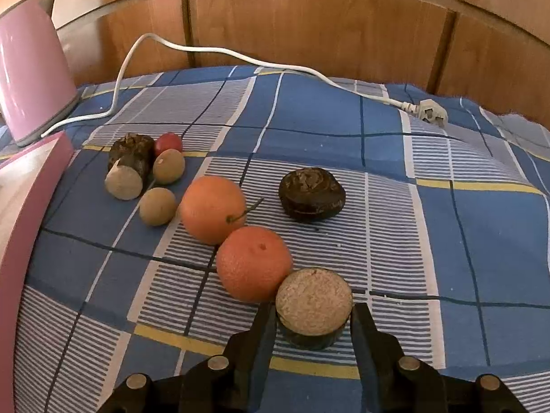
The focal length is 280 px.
If this photo were rotated 180 degrees, would the plug at <429, 110> end up to the right or left of the dark round fruit at <309, 193>?
1) right
2) left
2

If a robot sorting these two by position mixed up its rule and ordered them right-to-left instead of left-to-right, which comes first, the plug at <429, 110> or the dark round fruit at <309, 193>?
1) the dark round fruit
2) the plug
2

